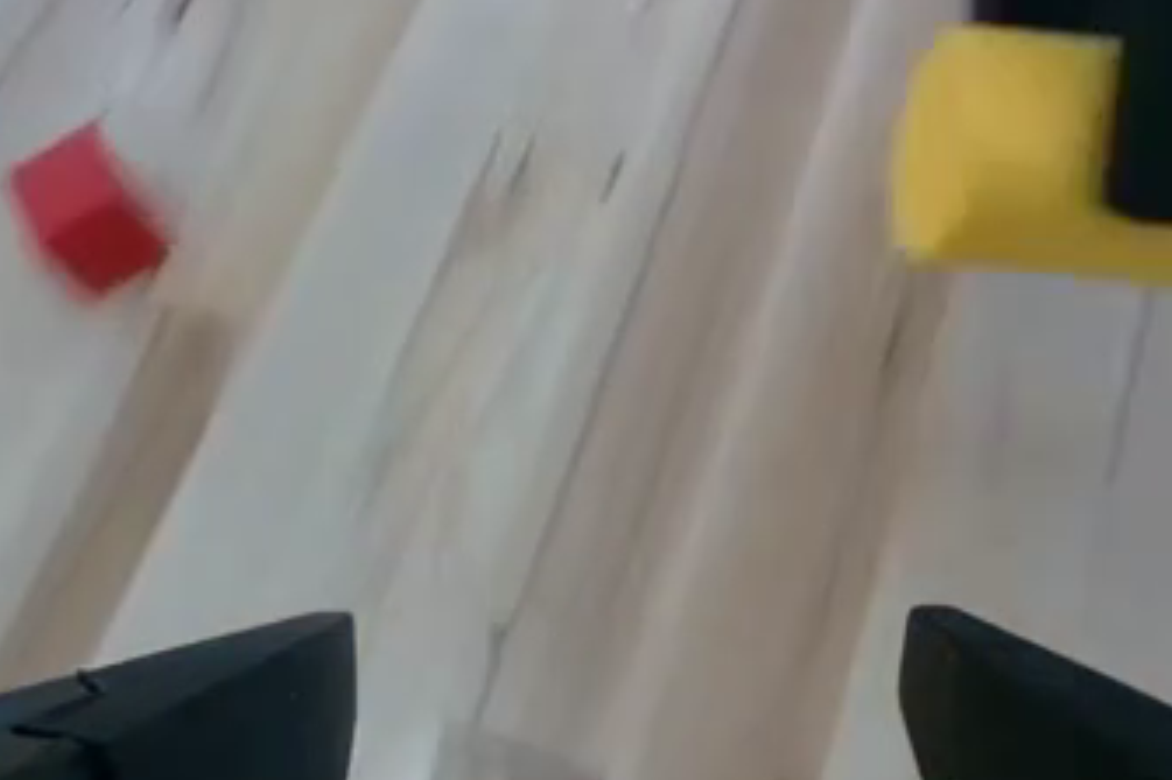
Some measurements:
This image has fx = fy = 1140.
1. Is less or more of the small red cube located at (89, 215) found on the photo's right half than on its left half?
less
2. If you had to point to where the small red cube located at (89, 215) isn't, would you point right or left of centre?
right
